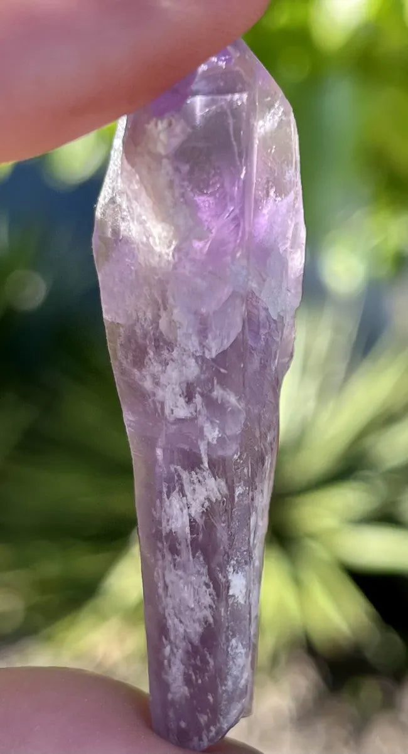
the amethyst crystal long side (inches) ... 2.0
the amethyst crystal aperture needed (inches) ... 0.5
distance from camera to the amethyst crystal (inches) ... 3.0
